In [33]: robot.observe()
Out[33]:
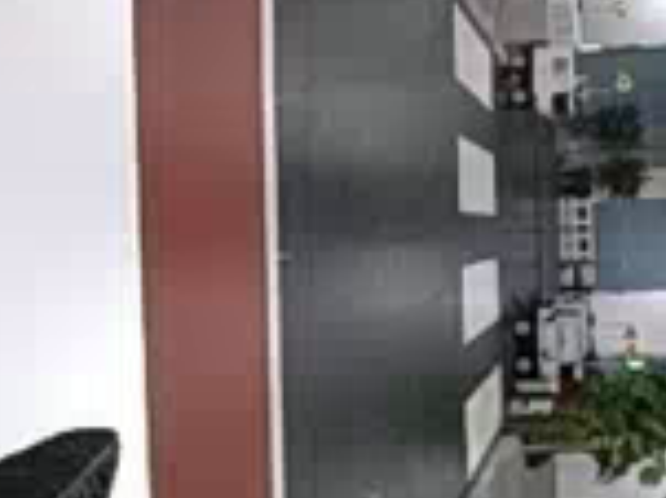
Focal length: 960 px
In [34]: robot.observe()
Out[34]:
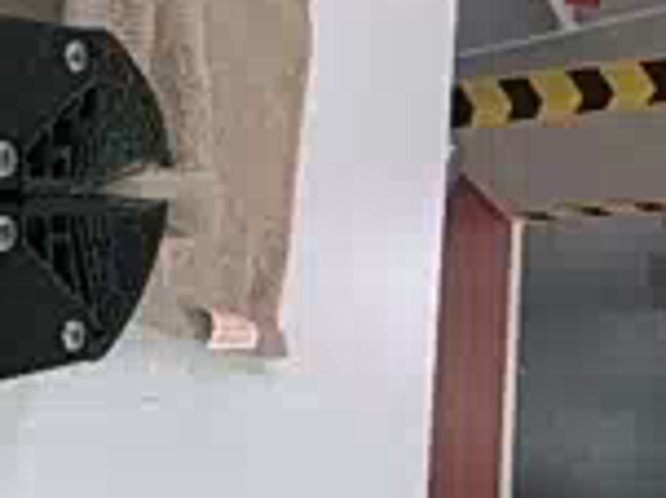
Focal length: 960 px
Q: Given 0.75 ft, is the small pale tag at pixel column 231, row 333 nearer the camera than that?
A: Nope
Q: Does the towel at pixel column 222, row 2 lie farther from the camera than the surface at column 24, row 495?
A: Yep
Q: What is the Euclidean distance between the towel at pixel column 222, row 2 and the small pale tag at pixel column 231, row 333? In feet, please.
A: 0.5 ft
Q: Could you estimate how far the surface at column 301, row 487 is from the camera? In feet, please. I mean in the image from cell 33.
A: 11.5 ft
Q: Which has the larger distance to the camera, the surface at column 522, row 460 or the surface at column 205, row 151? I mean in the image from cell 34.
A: The surface at column 522, row 460
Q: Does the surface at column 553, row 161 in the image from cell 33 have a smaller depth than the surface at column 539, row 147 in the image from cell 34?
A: Nope
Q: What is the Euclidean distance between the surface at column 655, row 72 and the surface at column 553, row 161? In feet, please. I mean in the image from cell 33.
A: 4.7 ft
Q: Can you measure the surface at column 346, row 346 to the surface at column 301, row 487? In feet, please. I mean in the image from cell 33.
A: 2.3 ft
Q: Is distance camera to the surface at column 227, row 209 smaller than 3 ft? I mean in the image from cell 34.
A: Yep
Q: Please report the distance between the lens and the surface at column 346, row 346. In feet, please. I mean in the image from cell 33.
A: 13.2 ft
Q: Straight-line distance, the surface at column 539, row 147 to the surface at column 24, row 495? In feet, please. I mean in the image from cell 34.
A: 8.1 ft
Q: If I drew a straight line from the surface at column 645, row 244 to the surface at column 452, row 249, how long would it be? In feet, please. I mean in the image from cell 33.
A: 12.5 ft
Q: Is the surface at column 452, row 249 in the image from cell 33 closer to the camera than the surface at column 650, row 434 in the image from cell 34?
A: Nope
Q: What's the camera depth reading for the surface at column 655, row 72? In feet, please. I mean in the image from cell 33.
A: 30.0 ft
